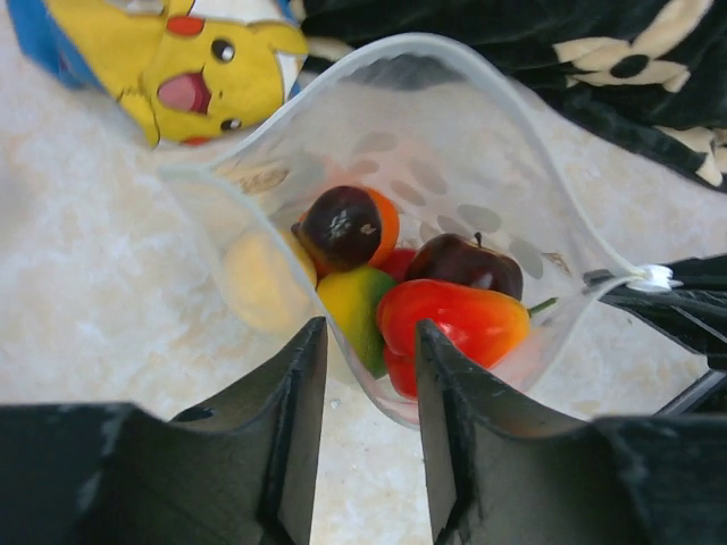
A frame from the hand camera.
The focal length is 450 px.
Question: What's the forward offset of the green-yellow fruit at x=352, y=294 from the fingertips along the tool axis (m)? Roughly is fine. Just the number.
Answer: 0.08

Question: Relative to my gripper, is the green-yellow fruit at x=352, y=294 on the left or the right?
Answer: left

